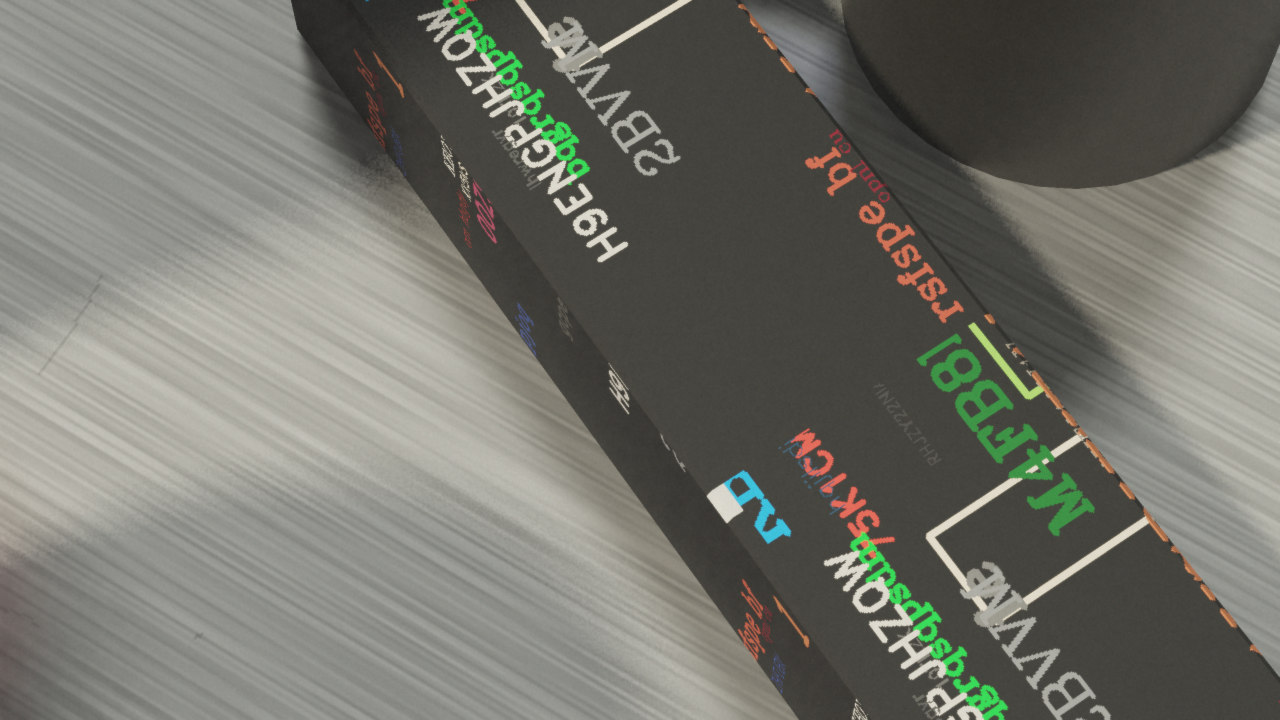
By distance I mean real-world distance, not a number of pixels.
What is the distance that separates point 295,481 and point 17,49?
0.08 meters

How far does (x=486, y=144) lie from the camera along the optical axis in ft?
1.30

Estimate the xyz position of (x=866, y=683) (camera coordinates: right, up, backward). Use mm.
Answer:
(28, -40, -366)

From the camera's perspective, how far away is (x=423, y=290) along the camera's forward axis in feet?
1.40

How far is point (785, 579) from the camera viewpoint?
372 mm

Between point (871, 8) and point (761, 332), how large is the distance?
2.50 inches

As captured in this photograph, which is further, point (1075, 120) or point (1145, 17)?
point (1075, 120)

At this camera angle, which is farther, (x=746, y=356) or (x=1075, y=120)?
(x=1075, y=120)

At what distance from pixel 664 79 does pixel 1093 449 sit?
76 mm

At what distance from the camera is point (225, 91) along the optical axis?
441 millimetres

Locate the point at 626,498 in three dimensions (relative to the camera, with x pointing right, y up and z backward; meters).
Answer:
(-0.002, -0.019, -0.415)

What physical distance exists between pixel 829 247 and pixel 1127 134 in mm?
56

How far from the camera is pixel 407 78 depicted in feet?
1.31

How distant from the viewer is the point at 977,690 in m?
0.37

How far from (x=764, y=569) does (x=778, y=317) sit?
0.03 m

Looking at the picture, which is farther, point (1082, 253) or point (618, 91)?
point (1082, 253)

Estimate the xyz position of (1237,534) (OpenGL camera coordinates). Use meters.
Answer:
(0.083, -0.024, -0.413)

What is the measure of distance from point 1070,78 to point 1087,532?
6.7cm

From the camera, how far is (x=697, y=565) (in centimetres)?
40.4

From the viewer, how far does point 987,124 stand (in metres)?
0.42

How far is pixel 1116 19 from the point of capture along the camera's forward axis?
1.276ft
